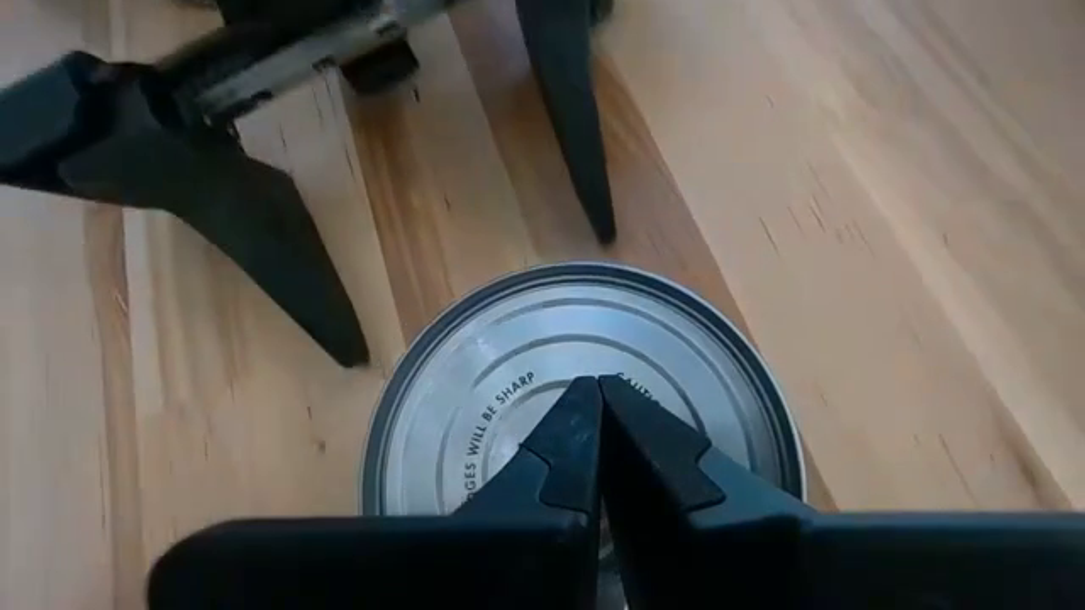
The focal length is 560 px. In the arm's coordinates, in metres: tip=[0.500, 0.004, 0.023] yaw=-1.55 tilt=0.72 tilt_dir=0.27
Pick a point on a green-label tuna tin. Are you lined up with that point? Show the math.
Green-label tuna tin: at (570, 321)
Going straight down, the gripper lands at: (614, 419)
Gap right in the picture ≈ -0.009 m
Gap up in the picture ≈ 0.021 m
Picture right, in the arm's axes = (cos(yaw), sin(yaw)) = (cos(-1.55), sin(-1.55)) = (0.021, -1.000)
Picture up, in the arm's axes = (-sin(yaw), cos(yaw)) = (1.000, 0.021)
Move = gap right × picture right + gap up × picture up = -0.009 × (0.021, -1.000) + 0.021 × (1.000, 0.021) = (0.021, 0.009) m
Target = tip + move = (0.500, 0.004) + (0.021, 0.009) = (0.521, 0.013) m
Distance to move = √(0.021² + 0.009²) = 0.023 m
Lined up (within 0.02 m)? 0.023 ≥ 0.02, so no
